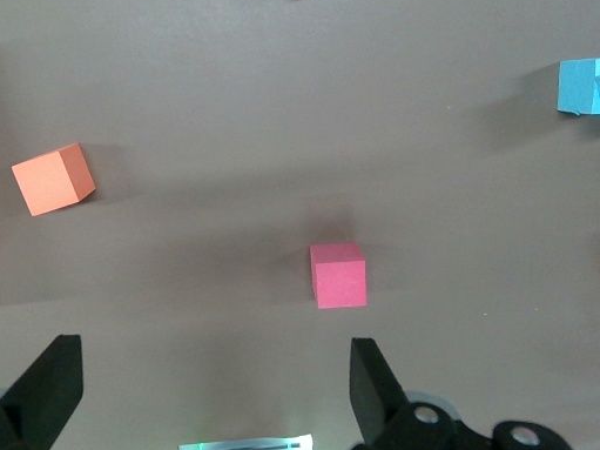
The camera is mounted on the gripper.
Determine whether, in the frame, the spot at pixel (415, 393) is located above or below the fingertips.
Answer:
Below
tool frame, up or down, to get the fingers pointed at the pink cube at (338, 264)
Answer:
Down
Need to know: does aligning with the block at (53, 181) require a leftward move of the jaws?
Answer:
Yes
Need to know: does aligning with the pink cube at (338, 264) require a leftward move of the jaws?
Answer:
No
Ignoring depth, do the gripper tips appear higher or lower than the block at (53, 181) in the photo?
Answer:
Lower
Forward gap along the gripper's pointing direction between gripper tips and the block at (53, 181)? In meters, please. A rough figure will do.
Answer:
0.35 meters
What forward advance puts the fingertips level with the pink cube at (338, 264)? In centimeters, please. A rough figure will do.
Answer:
36 centimeters
